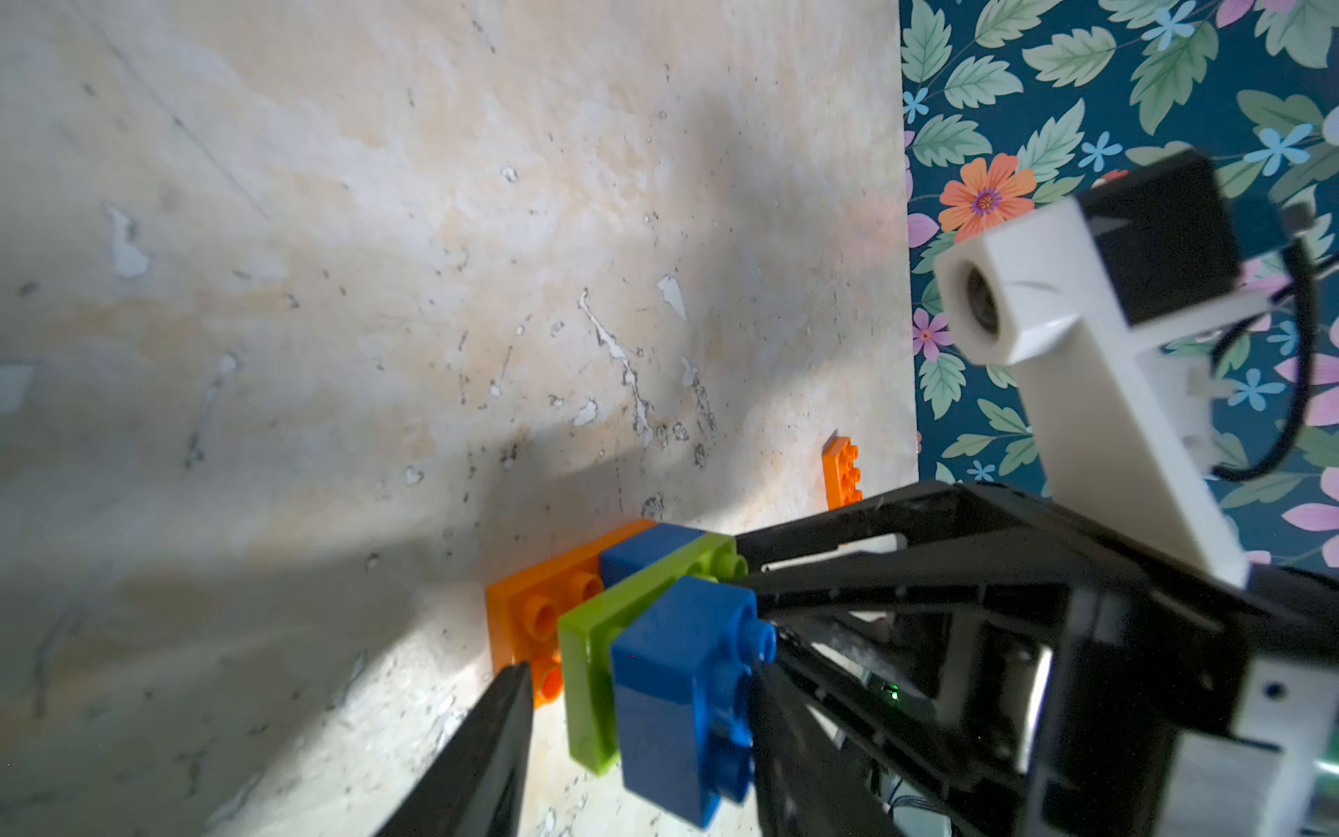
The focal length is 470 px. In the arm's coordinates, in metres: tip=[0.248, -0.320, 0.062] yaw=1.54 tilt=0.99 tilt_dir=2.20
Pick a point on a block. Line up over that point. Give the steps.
Block: pixel (527, 600)
Where the gripper would land: (647, 686)
Gap right in the image ≈ -0.002 m
Gap up in the image ≈ 0.010 m
Image right, in the arm's axes = (cos(yaw), sin(yaw)) = (cos(1.54), sin(1.54)) = (0.031, 1.000)
Image up, in the arm's axes = (-sin(yaw), cos(yaw)) = (-1.000, 0.031)
Move = gap right × image right + gap up × image up = -0.002 × (0.031, 1.000) + 0.010 × (-1.000, 0.031) = (-0.010, -0.002) m
New position = tip + move = (0.248, -0.320) + (-0.010, -0.002) = (0.238, -0.322) m
Distance to move = √((-0.010)² + (-0.002)²) = 0.010 m
Lined up already (within 0.02 m)? 0.010 < 0.02, so yes
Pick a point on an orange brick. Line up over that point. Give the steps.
Orange brick: pixel (839, 455)
Where the gripper would land: (647, 686)
Gap right in the image ≈ 0.249 m
Gap up in the image ≈ 0.044 m
Image right, in the arm's axes = (cos(yaw), sin(yaw)) = (cos(1.54), sin(1.54)) = (0.031, 1.000)
Image up, in the arm's axes = (-sin(yaw), cos(yaw)) = (-1.000, 0.031)
Move = gap right × image right + gap up × image up = 0.249 × (0.031, 1.000) + 0.044 × (-1.000, 0.031) = (-0.036, 0.250) m
New position = tip + move = (0.248, -0.320) + (-0.036, 0.250) = (0.212, -0.070) m
Distance to move = √((-0.036)² + 0.250²) = 0.253 m
Lined up already (within 0.02 m)? 0.253 ≥ 0.02, so no
